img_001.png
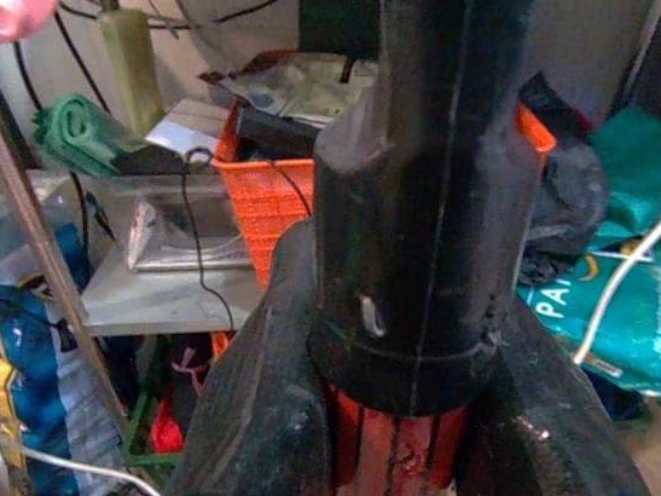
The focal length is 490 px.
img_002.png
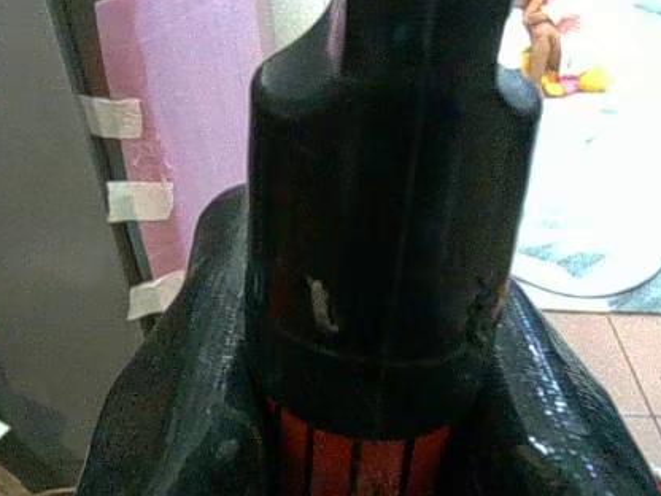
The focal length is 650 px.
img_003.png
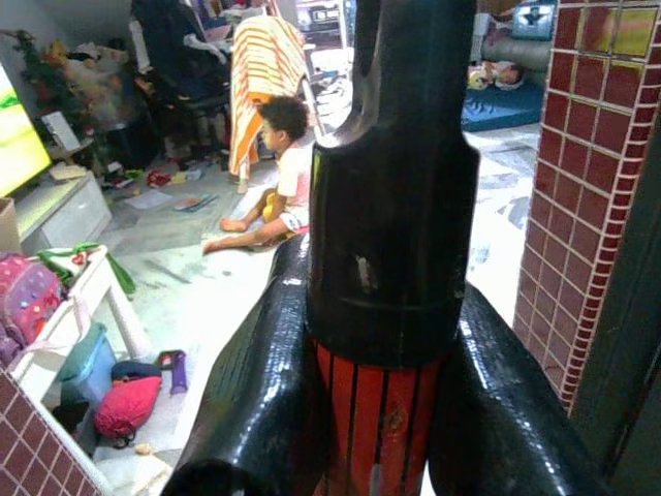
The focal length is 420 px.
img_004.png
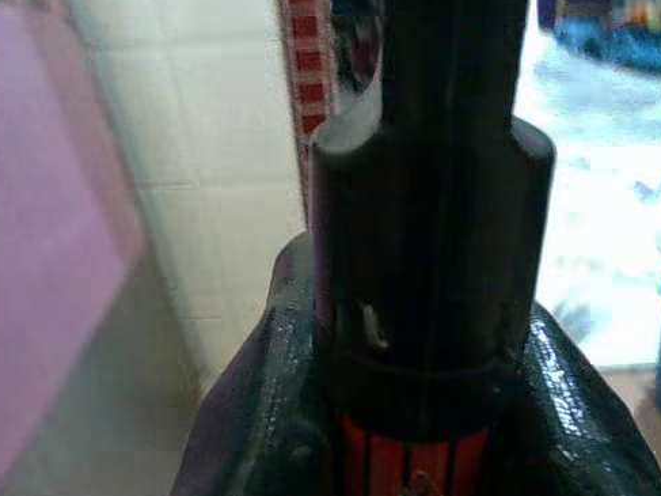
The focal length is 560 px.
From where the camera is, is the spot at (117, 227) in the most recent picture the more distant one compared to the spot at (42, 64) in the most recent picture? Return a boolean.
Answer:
true
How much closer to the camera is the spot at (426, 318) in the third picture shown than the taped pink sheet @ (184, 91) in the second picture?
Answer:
54.2 centimetres
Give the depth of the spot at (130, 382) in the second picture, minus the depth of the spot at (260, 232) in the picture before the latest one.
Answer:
-160.1 centimetres
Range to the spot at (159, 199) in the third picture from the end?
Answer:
approximately 55.7 centimetres
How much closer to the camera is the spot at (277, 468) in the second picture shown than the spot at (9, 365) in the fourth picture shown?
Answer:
47.4 centimetres
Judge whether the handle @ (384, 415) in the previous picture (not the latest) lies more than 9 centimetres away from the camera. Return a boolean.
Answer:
false
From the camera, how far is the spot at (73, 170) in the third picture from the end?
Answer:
approximately 55.3 centimetres
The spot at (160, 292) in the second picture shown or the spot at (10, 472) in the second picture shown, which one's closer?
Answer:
the spot at (160, 292) in the second picture shown
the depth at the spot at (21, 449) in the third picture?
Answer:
approximately 66.3 centimetres
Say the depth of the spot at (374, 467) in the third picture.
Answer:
approximately 6.6 centimetres
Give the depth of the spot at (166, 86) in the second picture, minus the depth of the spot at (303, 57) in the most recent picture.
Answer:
-29.4 centimetres
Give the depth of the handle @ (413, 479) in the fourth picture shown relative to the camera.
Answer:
approximately 6.1 centimetres
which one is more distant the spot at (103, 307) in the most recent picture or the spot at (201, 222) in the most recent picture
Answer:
the spot at (201, 222) in the most recent picture
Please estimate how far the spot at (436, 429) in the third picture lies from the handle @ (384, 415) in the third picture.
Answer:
approximately 0.8 centimetres
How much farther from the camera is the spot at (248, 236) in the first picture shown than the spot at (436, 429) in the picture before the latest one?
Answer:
40.7 centimetres
